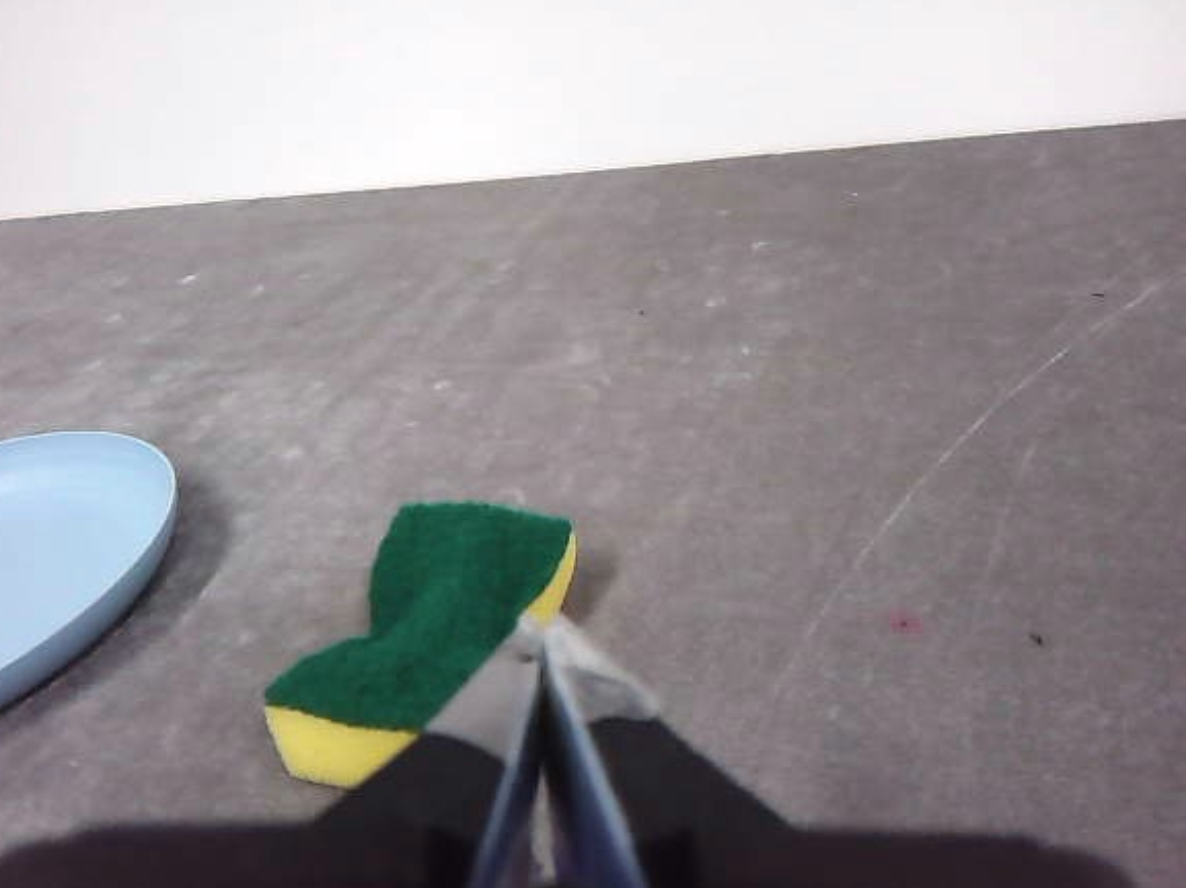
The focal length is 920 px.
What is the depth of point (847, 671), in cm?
28.4
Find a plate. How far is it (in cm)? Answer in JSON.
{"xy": [19, 543], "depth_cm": 41.5}
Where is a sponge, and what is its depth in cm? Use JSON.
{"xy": [461, 568], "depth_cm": 30.0}
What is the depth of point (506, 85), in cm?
77.0
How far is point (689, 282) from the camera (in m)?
0.553
